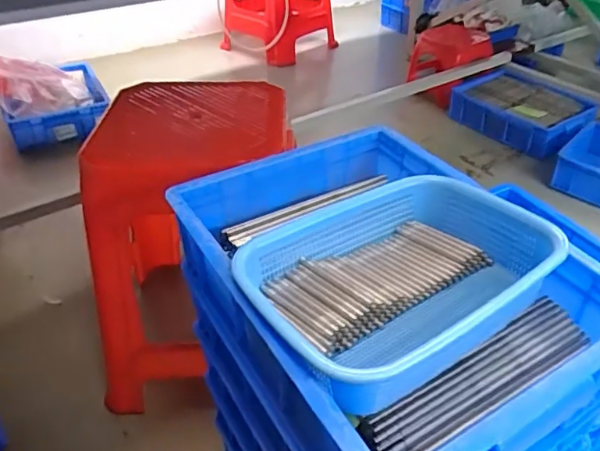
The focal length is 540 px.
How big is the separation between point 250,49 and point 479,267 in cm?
180.0

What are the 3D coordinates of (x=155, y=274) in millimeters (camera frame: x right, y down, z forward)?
(-321, 110, 1224)

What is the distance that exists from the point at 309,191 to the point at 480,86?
4.796 feet

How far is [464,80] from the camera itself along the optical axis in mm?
1887

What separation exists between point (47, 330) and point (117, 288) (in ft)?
1.31

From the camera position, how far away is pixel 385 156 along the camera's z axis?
0.70m

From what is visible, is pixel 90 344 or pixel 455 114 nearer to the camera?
pixel 90 344

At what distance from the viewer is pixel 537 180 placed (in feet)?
5.25

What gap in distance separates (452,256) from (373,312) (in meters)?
0.13

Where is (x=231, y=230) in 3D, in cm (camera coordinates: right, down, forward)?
(-7.9, 0.5, 63.1)

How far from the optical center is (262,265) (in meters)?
0.52

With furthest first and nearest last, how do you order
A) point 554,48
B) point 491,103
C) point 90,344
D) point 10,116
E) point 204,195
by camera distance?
point 554,48
point 491,103
point 10,116
point 90,344
point 204,195

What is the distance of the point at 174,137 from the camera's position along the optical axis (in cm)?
76.9

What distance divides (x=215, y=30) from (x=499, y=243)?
199.6 cm

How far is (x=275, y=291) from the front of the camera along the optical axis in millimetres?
512

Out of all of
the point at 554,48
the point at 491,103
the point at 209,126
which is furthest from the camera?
the point at 554,48

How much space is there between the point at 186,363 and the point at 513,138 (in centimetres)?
128.3

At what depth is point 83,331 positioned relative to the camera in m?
1.16

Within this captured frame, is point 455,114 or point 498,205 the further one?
point 455,114

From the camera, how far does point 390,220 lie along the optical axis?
0.60 m

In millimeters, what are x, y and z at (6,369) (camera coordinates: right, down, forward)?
(-616, 302, 1176)

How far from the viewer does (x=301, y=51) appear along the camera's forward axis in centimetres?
252.2

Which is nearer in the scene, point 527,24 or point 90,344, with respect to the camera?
point 90,344
